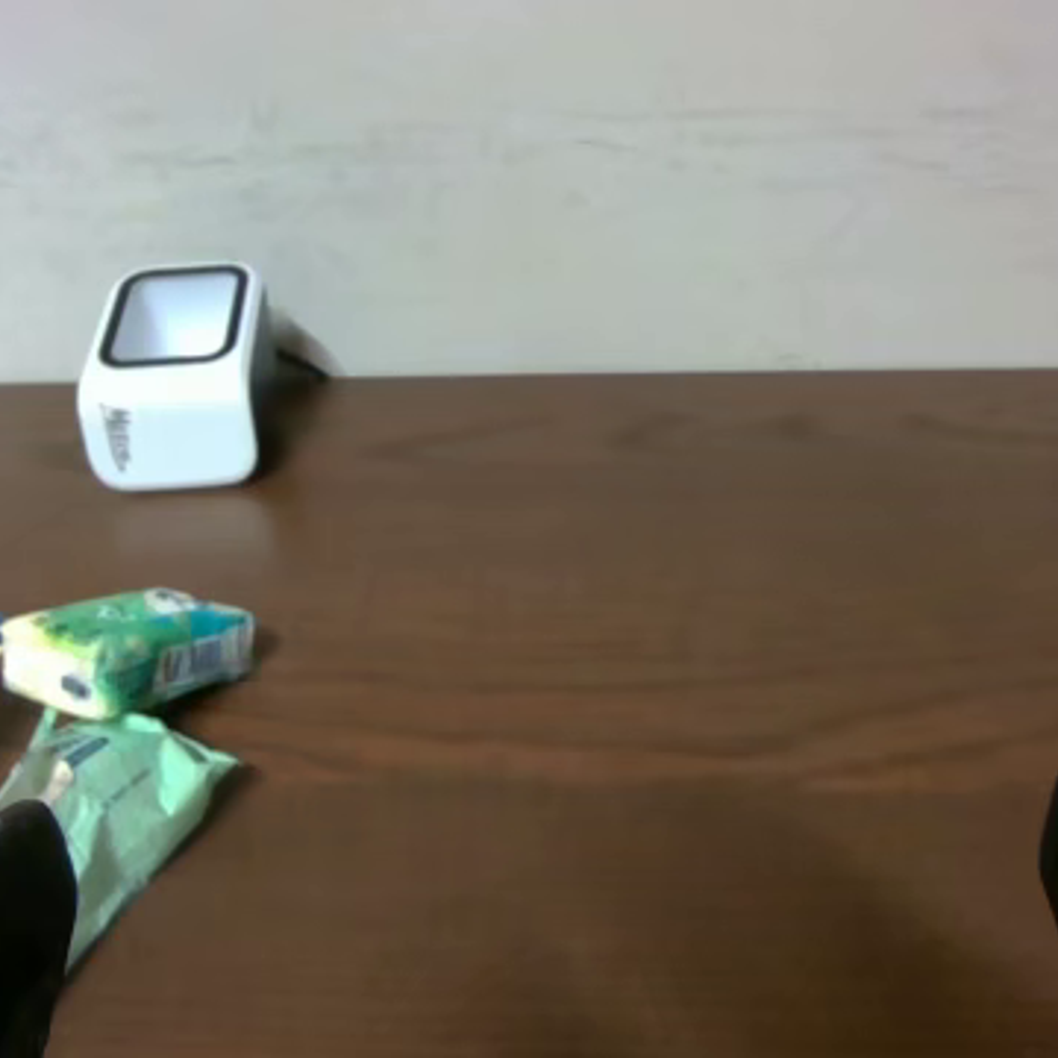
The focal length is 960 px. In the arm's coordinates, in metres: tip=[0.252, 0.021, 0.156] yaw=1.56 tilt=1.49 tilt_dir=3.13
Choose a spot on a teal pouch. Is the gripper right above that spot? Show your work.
Teal pouch: at (121, 777)
Where the gripper would land: below the picture
Gap right in the picture: about -0.131 m
Gap up in the picture: about 0.147 m
Picture right, in the arm's axes = (cos(yaw), sin(yaw)) = (cos(1.56), sin(1.56)) = (0.011, 1.000)
Picture up, in the arm's axes = (-sin(yaw), cos(yaw)) = (-1.000, 0.011)
Move = gap right * picture right + gap up * picture up = -0.131 * (0.011, 1.000) + 0.147 * (-1.000, 0.011) = (-0.148, -0.129) m
Target = tip + move = (0.252, 0.021) + (-0.148, -0.129) = (0.104, -0.108) m
Distance to move = sqrt((-0.148)^2 + (-0.129)^2) = 0.196 m
Lined up (within 0.02 m)? 0.196 >= 0.02, so no
